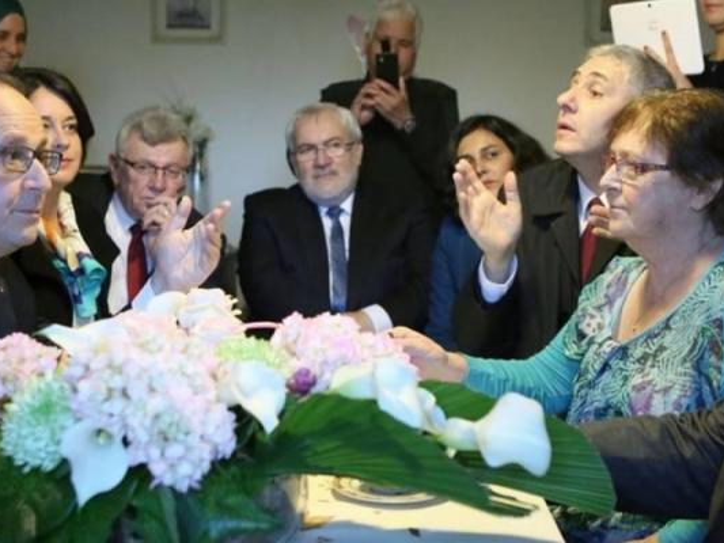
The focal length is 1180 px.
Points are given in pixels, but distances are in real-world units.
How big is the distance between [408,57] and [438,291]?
1139mm

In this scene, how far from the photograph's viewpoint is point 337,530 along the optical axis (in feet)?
5.05

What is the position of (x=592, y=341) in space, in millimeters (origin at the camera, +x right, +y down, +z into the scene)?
(432, 131, 2202)

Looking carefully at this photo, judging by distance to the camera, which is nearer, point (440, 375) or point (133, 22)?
point (440, 375)

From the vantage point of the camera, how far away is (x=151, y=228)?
10.6ft

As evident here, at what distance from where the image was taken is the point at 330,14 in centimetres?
581

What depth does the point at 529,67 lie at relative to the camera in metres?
5.80

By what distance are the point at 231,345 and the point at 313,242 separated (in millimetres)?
2435

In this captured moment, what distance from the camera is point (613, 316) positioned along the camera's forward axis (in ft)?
7.23

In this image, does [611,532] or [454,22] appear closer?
[611,532]

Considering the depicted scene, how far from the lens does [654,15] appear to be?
3.25 m

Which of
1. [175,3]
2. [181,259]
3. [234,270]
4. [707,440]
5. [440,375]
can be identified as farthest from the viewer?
[175,3]

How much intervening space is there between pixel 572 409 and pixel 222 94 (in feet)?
13.1

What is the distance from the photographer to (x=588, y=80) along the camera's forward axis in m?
2.86

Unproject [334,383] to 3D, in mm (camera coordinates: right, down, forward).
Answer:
(-29, 118, 1242)

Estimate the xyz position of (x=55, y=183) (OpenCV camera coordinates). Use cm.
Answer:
(-81, -23, 314)

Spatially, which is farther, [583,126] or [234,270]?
[234,270]

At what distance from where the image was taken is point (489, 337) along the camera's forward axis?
113 inches

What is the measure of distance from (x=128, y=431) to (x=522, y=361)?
1325 millimetres

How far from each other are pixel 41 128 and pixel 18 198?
5.7 inches

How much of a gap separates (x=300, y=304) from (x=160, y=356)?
249 cm

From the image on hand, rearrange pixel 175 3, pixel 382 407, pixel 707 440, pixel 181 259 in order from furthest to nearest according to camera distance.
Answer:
pixel 175 3 > pixel 181 259 > pixel 707 440 > pixel 382 407

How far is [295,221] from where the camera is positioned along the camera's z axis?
12.3 feet
